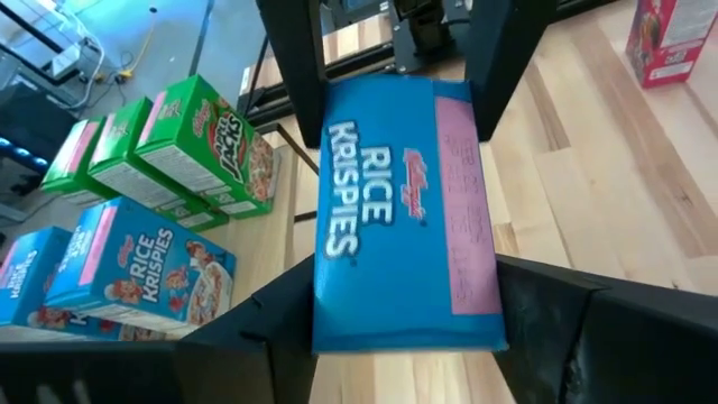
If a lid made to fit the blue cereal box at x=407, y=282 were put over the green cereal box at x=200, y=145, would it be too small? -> Yes.
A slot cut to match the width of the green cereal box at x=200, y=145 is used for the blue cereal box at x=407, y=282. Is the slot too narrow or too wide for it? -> Too wide.
